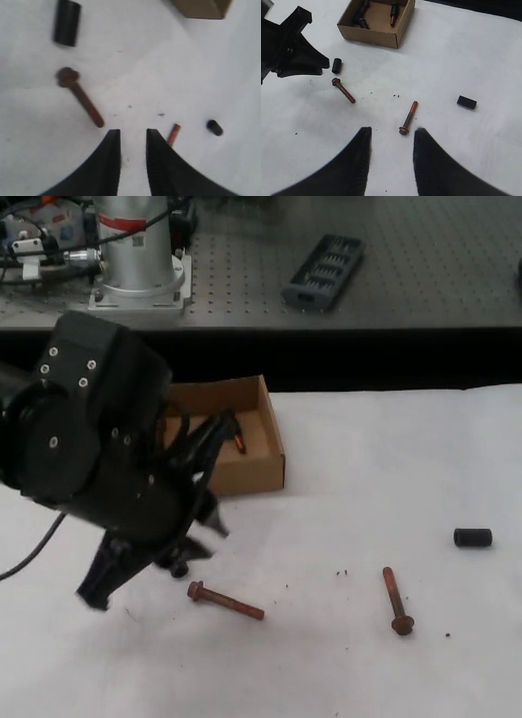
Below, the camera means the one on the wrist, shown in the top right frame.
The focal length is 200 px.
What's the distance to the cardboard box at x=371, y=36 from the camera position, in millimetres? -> 474 mm
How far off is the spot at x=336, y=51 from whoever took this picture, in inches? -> 20.0 in
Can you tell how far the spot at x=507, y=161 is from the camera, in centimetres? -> 35.0 cm
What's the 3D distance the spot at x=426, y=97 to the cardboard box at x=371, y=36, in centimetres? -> 19.5 cm
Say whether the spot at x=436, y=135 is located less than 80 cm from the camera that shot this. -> Yep
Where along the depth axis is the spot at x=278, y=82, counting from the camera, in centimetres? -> 48.3 cm
